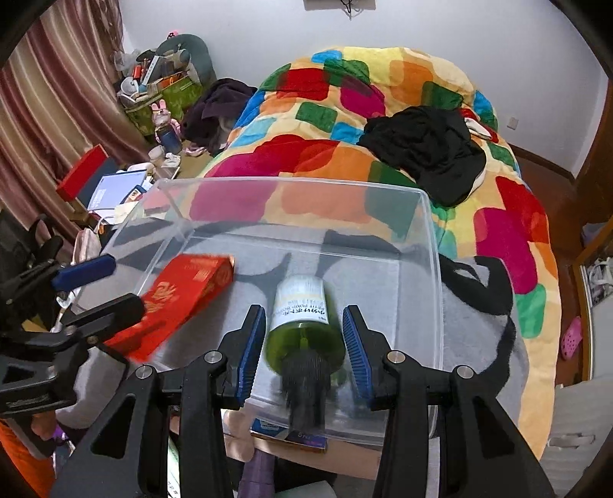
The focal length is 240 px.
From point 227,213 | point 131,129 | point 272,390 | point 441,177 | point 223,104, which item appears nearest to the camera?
point 272,390

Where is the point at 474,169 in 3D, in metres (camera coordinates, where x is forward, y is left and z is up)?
(0.393, -0.379, 0.186)

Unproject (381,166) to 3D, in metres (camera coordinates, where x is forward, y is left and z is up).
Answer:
(0.401, -0.148, 0.163)

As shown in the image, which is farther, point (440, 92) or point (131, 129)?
point (131, 129)

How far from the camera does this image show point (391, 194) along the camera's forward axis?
0.164m

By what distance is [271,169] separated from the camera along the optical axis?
0.405 m

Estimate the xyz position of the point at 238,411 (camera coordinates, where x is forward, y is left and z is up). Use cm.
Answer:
(13.1, 4.2, -10.7)

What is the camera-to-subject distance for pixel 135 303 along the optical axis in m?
0.105

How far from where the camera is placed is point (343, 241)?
21.7 cm

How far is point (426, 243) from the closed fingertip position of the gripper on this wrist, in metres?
0.087

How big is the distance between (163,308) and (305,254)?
0.442 feet

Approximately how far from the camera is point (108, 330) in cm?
8.6

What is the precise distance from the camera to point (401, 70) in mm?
494

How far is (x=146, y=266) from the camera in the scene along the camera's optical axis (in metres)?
0.211

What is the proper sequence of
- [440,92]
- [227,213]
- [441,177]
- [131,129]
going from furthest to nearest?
[131,129] > [440,92] > [441,177] > [227,213]

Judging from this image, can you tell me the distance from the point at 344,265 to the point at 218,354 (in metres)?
0.154

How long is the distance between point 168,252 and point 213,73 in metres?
1.750

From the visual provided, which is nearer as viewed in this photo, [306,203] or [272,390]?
[272,390]

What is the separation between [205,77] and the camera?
4.011ft

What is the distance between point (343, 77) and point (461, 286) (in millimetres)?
666

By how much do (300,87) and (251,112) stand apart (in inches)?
6.46

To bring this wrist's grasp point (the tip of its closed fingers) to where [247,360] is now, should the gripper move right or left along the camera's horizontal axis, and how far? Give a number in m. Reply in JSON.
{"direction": "left", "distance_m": 0.021}

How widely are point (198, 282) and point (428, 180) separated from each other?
0.455 m

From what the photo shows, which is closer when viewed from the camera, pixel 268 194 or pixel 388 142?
pixel 268 194

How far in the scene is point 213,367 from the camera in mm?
71

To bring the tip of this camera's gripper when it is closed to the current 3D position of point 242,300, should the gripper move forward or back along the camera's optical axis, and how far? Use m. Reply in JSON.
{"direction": "forward", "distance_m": 0.074}

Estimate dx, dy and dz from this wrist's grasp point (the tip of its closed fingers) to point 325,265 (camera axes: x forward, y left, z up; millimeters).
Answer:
(85, -21, 26)
